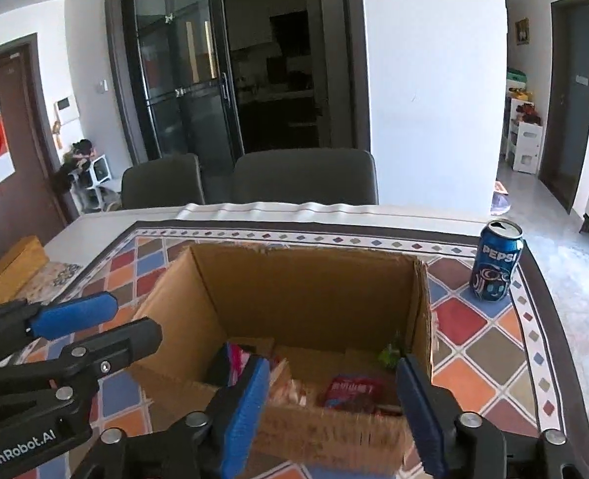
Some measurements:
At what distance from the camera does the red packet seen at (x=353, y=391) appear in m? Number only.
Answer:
0.262
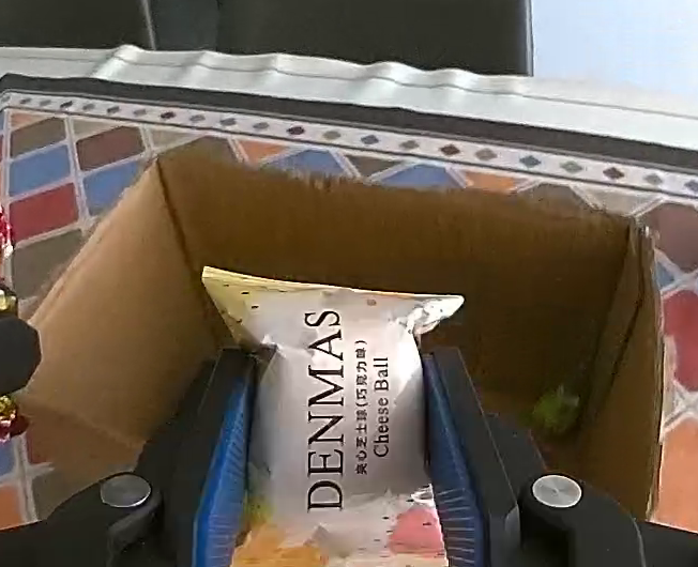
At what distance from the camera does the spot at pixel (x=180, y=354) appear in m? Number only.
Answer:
0.365
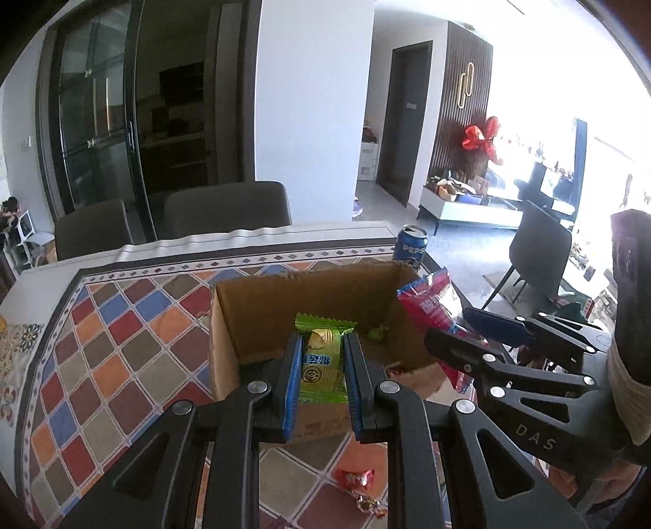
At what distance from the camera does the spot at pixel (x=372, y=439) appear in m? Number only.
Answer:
0.064
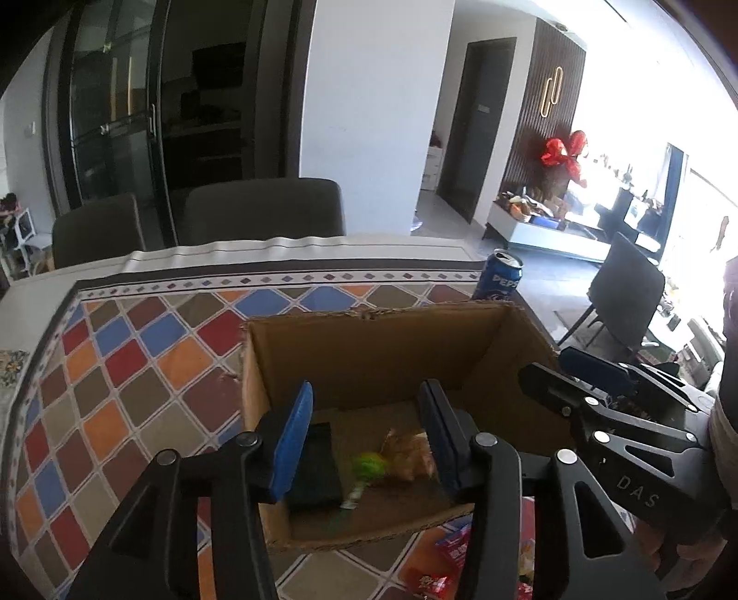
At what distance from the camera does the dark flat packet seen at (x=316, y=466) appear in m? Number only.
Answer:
0.233
